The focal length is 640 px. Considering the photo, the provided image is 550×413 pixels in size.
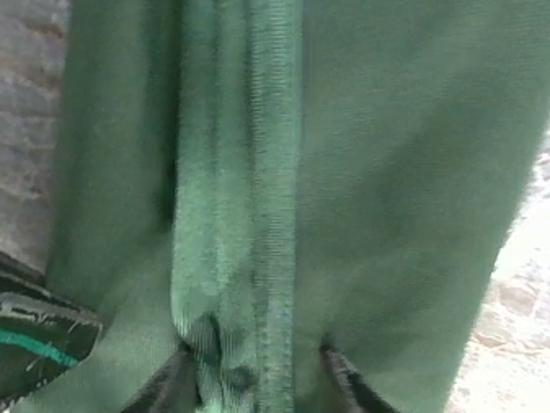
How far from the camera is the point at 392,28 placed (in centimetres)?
12.0

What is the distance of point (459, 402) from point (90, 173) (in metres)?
0.106

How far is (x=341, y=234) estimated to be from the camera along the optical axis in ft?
0.418

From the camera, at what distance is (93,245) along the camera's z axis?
0.130 metres

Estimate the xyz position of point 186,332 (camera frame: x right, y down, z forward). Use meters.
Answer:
(-0.019, 0.027, 0.134)

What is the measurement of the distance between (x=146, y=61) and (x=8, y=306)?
5.1cm

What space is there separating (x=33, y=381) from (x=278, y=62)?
0.248ft

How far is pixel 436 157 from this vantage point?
127mm

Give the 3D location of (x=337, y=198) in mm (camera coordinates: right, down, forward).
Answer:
(12, -1, 125)

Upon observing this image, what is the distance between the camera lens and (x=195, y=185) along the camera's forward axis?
0.125 m

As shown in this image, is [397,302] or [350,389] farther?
[397,302]

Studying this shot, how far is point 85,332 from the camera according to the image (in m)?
0.128

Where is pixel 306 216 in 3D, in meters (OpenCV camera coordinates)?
(0.006, 0.002, 0.124)

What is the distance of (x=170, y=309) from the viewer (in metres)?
0.137

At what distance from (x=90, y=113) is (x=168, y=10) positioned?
2.4 centimetres

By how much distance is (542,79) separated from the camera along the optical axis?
0.126 meters

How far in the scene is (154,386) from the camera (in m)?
0.116

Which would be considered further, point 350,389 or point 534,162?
point 534,162

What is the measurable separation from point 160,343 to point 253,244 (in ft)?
0.120
